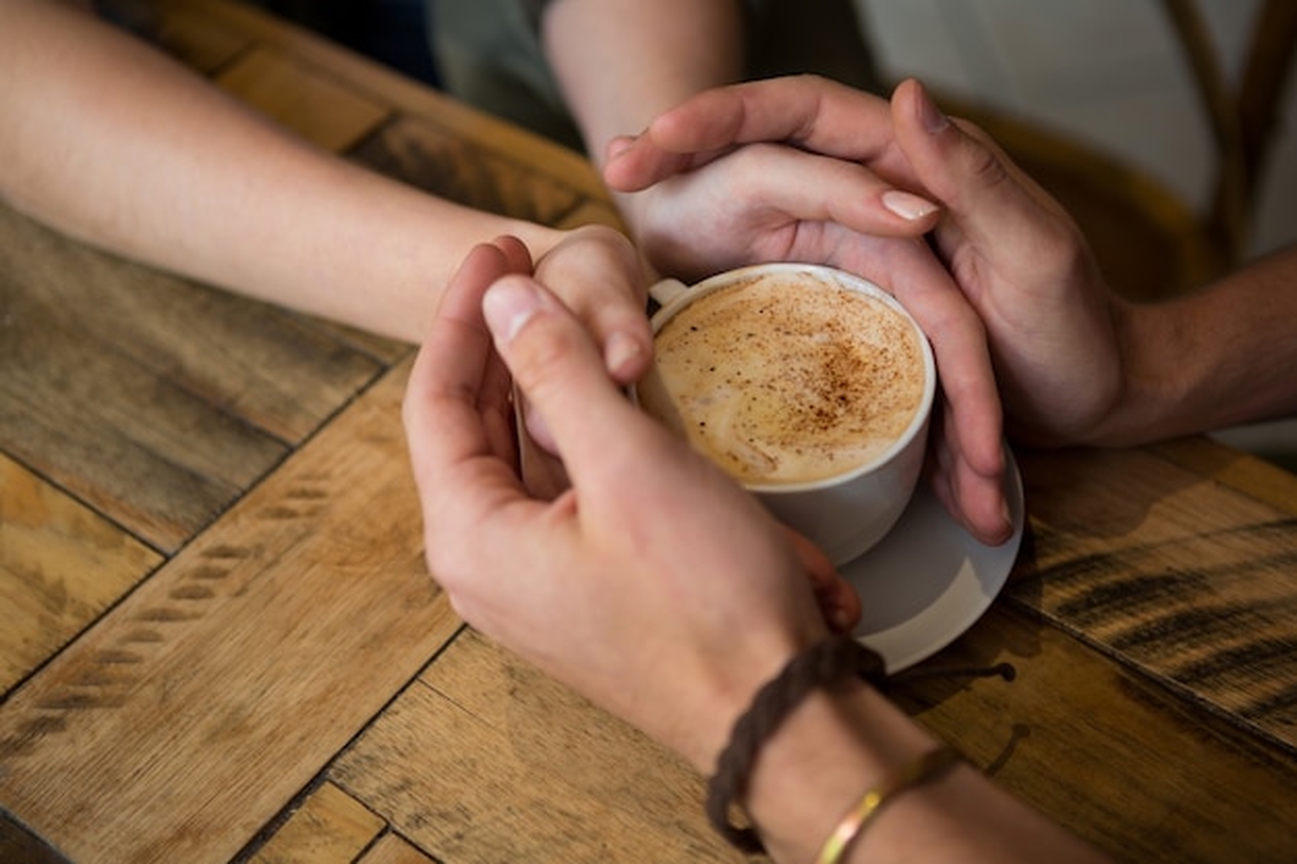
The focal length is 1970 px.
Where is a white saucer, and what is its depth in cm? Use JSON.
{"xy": [929, 579], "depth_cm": 64.6}
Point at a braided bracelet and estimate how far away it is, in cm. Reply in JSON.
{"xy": [773, 715], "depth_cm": 55.5}
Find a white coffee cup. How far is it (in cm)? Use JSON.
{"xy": [798, 394], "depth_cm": 63.7}
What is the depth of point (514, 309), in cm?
59.8
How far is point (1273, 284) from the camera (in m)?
0.729
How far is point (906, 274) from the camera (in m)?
0.674
